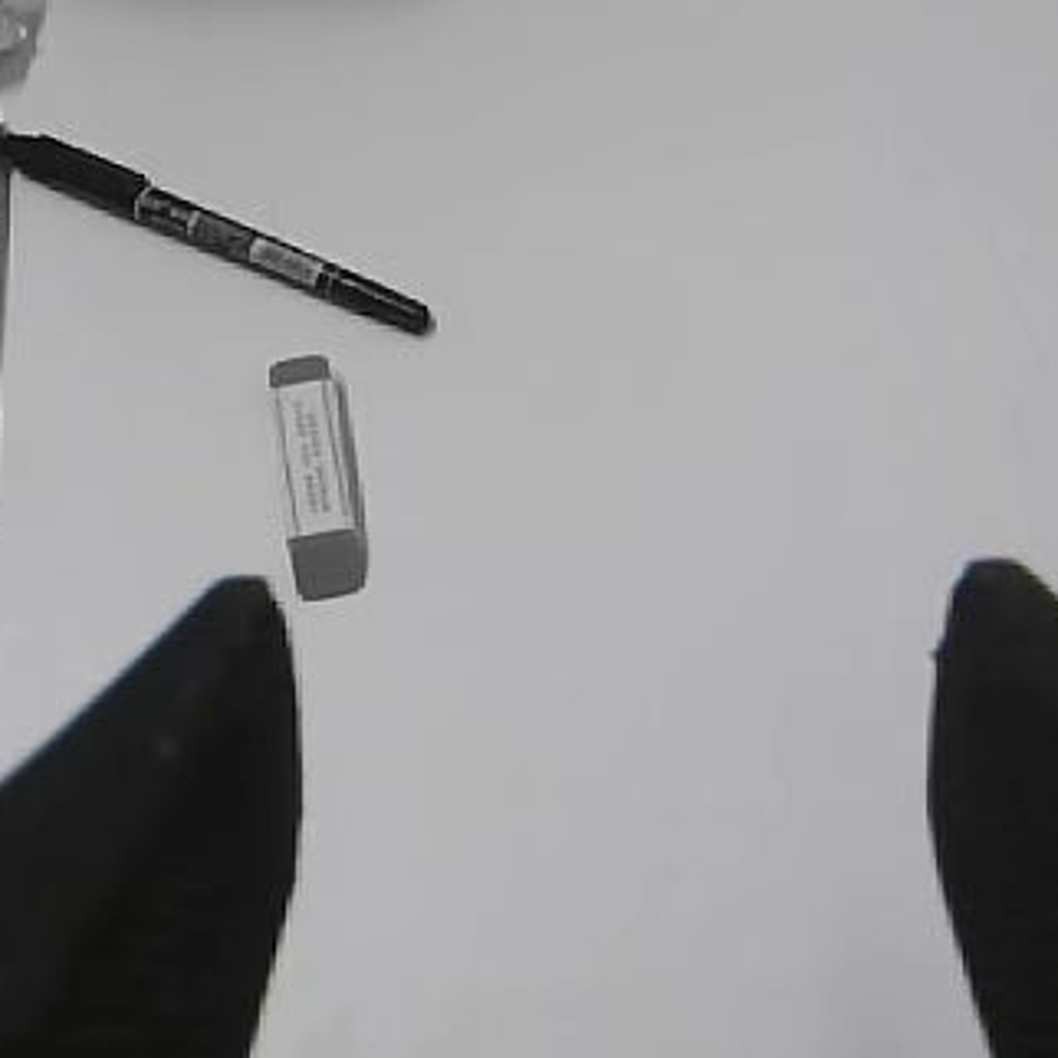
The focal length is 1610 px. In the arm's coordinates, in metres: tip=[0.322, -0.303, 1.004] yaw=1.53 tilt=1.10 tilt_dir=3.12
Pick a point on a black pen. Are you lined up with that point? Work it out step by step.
Black pen: at (47, 162)
Going straight down, the gripper lands: below the image
Gap right in the image ≈ -0.165 m
Gap up in the image ≈ 0.276 m
Image right, in the arm's axes = (cos(yaw), sin(yaw)) = (cos(1.53), sin(1.53)) = (0.041, 0.999)
Image up, in the arm's axes = (-sin(yaw), cos(yaw)) = (-0.999, 0.041)
Move = gap right × image right + gap up × image up = -0.165 × (0.041, 0.999) + 0.276 × (-0.999, 0.041) = (-0.282, -0.154) m
New position = tip + move = (0.322, -0.303) + (-0.282, -0.154) = (0.040, -0.457) m
Distance to move = √((-0.282)² + (-0.154)²) = 0.321 m
Lined up (within 0.02 m)? 0.321 ≥ 0.02, so no
